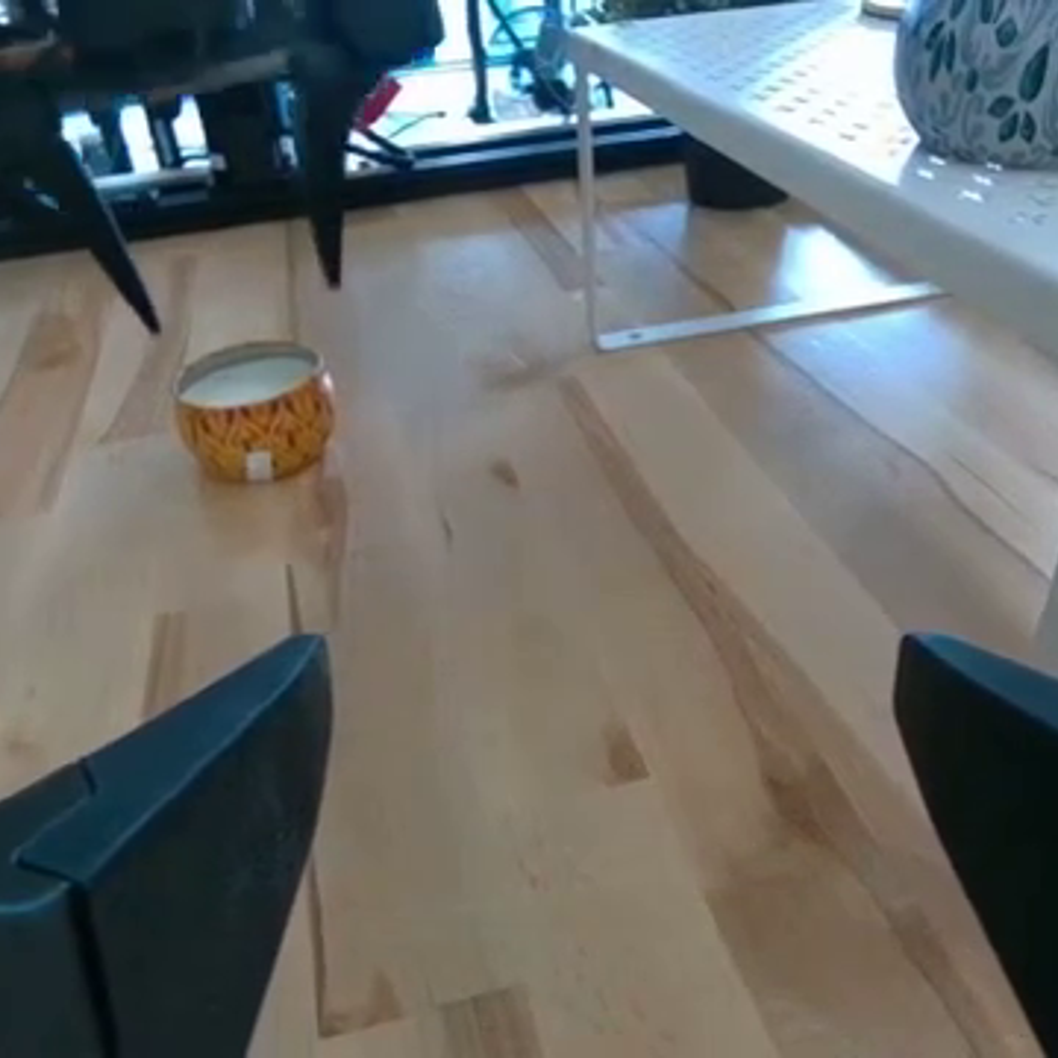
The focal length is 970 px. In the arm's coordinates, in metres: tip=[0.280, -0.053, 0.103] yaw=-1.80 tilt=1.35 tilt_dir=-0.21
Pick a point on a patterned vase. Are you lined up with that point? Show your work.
Patterned vase: at (1053, 74)
Spot straight below the gripper: below the picture
Error right in the picture ≈ 0.090 m
Error up in the picture ≈ 0.115 m
Picture right, in the arm's axes = (cos(yaw), sin(yaw)) = (cos(-1.80), sin(-1.80)) = (-0.227, -0.974)
Picture up, in the arm's axes = (-sin(yaw), cos(yaw)) = (0.974, -0.227)
Move = error right * picture right + error up * picture up = 0.090 * (-0.227, -0.974) + 0.115 * (0.974, -0.227) = (0.092, -0.114) m
Target = tip + move = (0.280, -0.053) + (0.092, -0.114) = (0.372, -0.167) m
Length of the move = sqrt(0.092^2 + (-0.114)^2) = 0.146 m
Lined up (within 0.02 m)? 0.146 >= 0.02, so no
